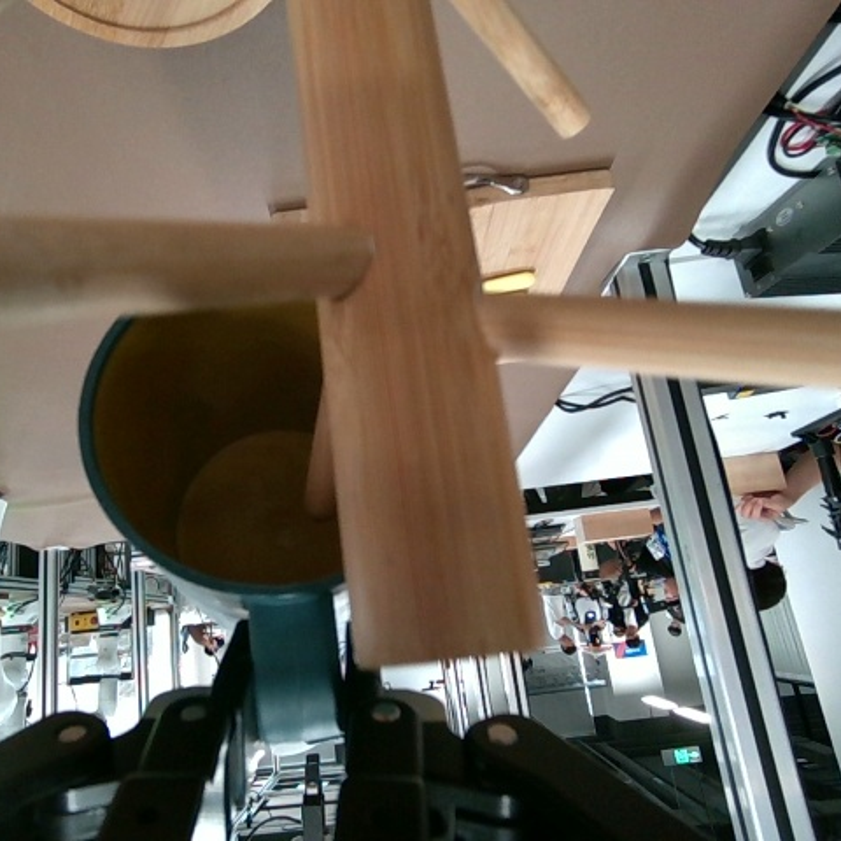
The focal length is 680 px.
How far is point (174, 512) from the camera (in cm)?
18.1
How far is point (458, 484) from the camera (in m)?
0.084
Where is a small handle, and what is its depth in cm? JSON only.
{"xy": [293, 657], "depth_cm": 13.0}
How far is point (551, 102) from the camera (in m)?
0.172
